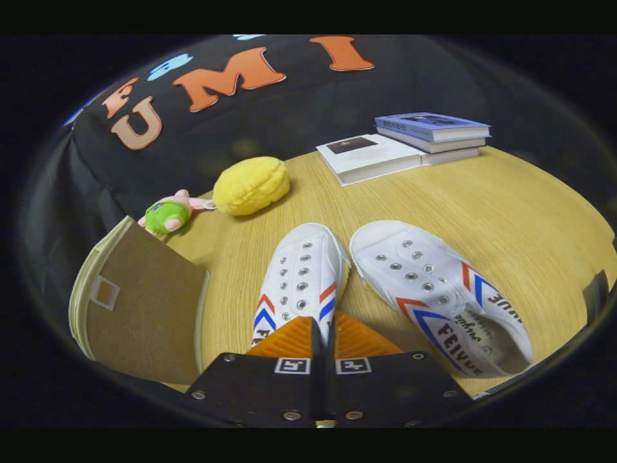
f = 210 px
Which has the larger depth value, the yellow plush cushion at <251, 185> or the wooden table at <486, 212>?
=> The yellow plush cushion
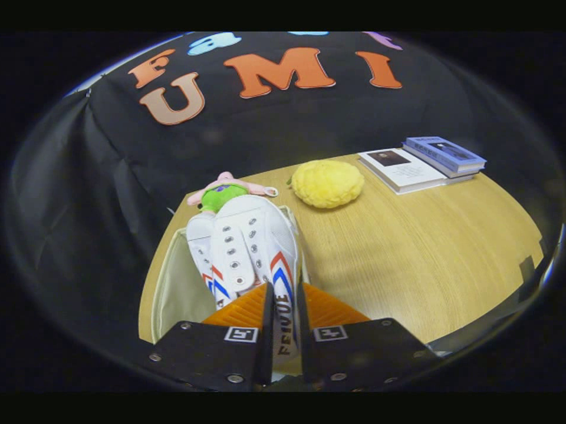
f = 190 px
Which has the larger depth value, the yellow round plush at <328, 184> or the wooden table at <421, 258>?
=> The yellow round plush
